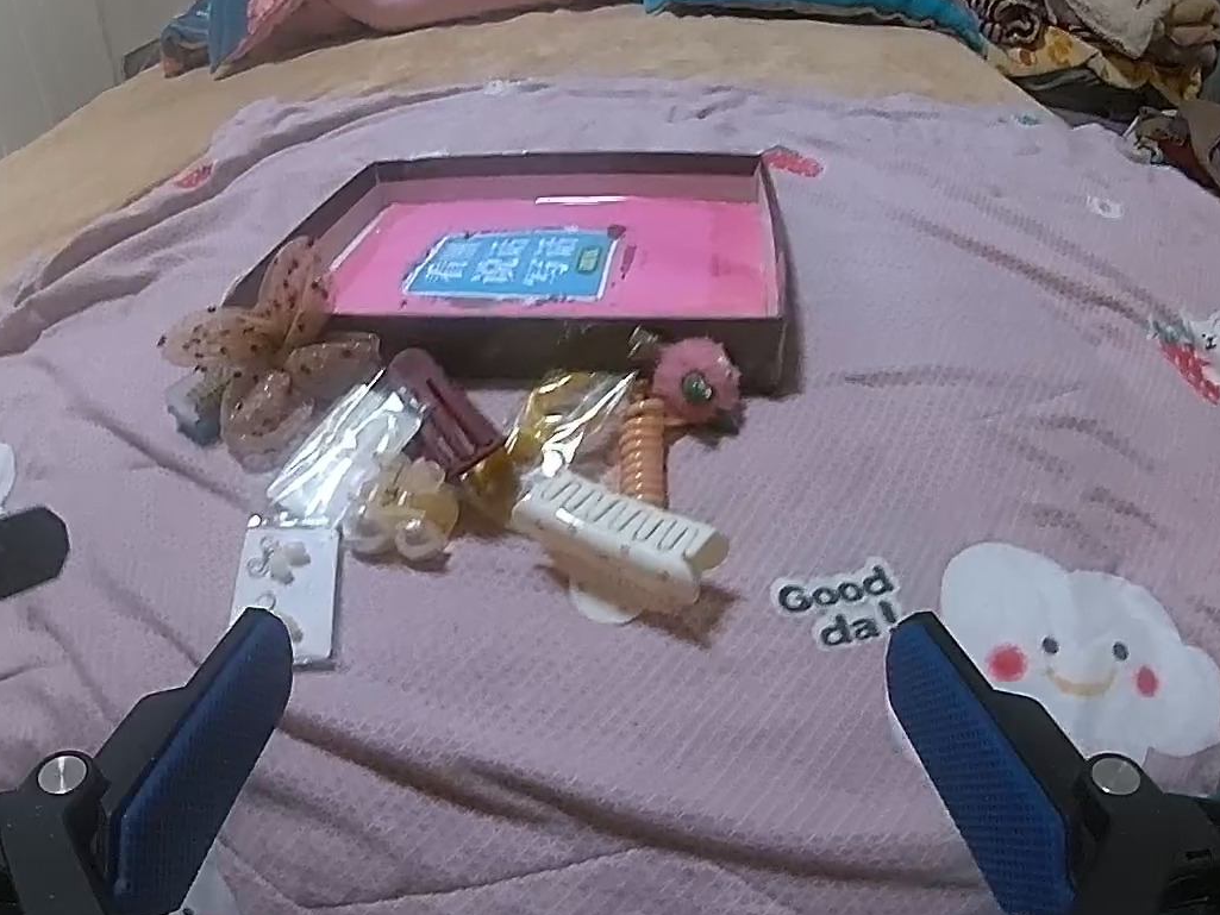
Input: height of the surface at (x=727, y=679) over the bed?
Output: 0 millimeters.
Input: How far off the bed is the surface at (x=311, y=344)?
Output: 28 millimeters.
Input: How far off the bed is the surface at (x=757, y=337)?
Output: 25 millimeters.
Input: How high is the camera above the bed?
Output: 221 millimeters.
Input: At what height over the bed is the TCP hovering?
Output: 108 millimeters.
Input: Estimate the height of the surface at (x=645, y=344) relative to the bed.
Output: 27 millimeters.
